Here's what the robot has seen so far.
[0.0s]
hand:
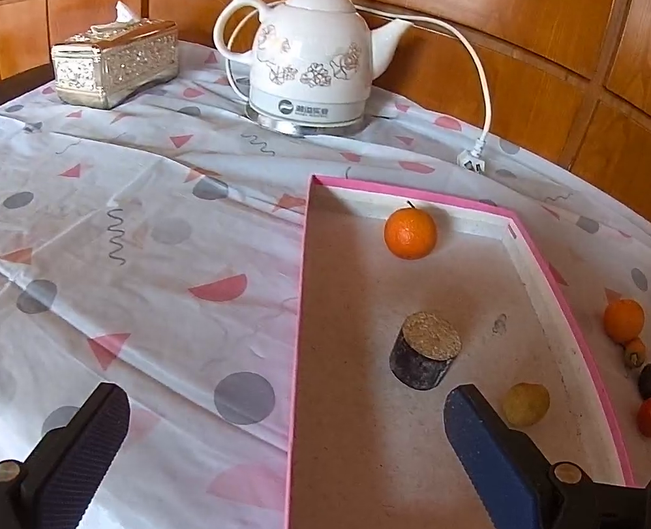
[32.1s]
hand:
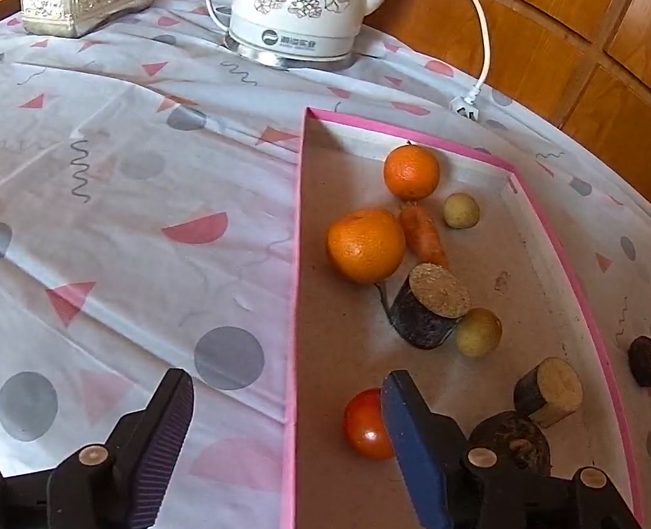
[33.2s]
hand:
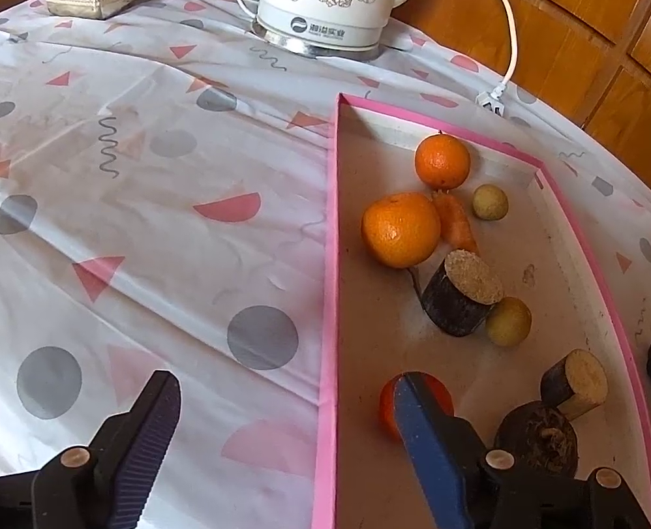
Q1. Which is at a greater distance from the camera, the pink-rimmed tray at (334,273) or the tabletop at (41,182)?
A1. tabletop

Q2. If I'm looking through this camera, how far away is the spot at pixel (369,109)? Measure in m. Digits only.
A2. 0.279

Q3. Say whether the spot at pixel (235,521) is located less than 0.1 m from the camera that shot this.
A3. No

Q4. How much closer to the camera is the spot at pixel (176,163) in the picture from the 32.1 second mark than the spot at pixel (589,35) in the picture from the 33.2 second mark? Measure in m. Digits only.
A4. 0.125

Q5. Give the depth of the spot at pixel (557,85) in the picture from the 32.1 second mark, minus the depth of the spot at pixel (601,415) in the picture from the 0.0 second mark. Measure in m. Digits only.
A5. 0.245

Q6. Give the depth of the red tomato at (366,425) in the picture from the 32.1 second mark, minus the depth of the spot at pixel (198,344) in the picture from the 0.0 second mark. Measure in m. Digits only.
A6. -0.070

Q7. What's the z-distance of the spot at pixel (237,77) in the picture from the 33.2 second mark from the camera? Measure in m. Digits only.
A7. 0.306

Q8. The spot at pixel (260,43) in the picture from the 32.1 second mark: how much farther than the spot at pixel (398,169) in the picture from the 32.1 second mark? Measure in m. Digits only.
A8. 0.121

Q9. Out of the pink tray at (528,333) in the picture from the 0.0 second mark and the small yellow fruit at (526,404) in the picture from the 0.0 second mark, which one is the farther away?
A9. pink tray

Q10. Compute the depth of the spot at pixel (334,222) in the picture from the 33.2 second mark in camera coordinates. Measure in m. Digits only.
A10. 0.182

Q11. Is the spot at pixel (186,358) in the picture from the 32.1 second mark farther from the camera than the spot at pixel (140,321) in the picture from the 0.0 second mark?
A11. No

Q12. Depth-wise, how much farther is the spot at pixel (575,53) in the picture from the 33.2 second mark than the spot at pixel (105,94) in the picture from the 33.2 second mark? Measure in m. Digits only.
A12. 0.138

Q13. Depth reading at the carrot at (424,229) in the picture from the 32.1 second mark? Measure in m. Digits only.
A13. 0.232

